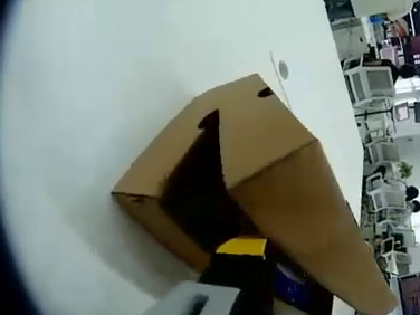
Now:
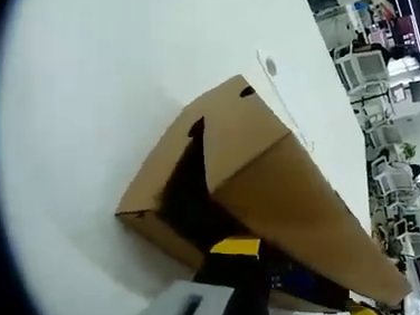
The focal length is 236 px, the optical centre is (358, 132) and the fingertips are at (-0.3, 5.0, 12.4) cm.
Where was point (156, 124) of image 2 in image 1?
[166, 109]
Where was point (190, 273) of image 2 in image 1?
[188, 268]
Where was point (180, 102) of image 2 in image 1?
[190, 92]
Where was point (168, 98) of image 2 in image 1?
[178, 87]
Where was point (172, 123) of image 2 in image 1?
[181, 111]
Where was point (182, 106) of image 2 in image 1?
[192, 96]
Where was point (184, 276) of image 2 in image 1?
[184, 272]
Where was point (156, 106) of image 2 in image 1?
[166, 93]
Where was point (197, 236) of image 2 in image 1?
[196, 230]
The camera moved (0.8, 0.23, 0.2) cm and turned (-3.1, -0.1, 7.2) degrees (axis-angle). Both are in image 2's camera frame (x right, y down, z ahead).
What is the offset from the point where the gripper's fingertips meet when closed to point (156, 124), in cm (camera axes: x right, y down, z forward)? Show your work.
In image 1: (166, 109)
Lens distortion: too large to triangulate
Estimated depth ≈ 17.1 cm
Right of the camera ≈ -20.1 cm
Down from the camera ≈ -0.8 cm
Offset = (right, down, depth) − fingertips = (-20.1, -0.8, 17.1) − (-0.3, 5.0, 12.4) = (-19.8, -5.8, 4.7) cm
Between the fingers? no
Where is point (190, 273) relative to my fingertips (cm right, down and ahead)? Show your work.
In image 1: (188, 268)
Lens distortion: too large to triangulate
Estimated depth ≈ 15.3 cm
Right of the camera ≈ -16.2 cm
Down from the camera ≈ 13.6 cm
Offset = (right, down, depth) − fingertips = (-16.2, 13.6, 15.3) − (-0.3, 5.0, 12.4) = (-15.9, 8.6, 2.9) cm
Between the fingers? no
